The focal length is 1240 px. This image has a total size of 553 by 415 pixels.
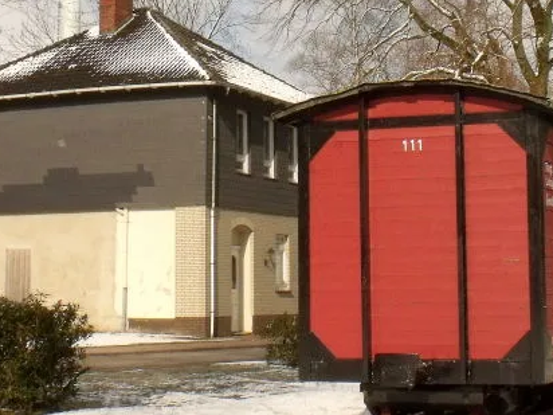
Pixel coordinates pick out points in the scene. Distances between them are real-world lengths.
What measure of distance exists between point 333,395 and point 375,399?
13.8 ft

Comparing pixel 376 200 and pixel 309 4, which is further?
pixel 309 4

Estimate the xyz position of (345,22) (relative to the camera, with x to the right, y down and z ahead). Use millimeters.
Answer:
(1200, -3214, 21406)

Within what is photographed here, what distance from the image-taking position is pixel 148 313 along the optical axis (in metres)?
31.0

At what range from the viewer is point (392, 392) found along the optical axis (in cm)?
1072

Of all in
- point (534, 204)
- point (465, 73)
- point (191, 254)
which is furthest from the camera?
point (191, 254)

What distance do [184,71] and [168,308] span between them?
5.89 meters

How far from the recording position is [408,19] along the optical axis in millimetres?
21127

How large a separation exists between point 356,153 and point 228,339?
2054 cm

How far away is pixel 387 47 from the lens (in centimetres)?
2109

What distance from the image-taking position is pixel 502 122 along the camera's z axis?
10.2m

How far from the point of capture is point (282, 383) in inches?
671

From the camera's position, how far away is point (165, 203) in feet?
103

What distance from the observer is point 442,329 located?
10401mm

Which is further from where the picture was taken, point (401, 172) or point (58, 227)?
point (58, 227)

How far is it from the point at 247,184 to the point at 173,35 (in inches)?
186

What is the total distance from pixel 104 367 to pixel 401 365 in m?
10.6

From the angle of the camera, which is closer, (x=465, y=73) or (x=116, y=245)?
(x=465, y=73)

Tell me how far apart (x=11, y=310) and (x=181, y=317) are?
56.7 feet

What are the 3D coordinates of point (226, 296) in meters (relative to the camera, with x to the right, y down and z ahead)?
(-1.26, 2.22, 31.82)

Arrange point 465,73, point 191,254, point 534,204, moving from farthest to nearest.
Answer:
point 191,254, point 465,73, point 534,204

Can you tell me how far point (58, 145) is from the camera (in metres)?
32.6

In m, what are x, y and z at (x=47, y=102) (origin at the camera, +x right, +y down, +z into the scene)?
(-6.01, -2.76, 32.87)
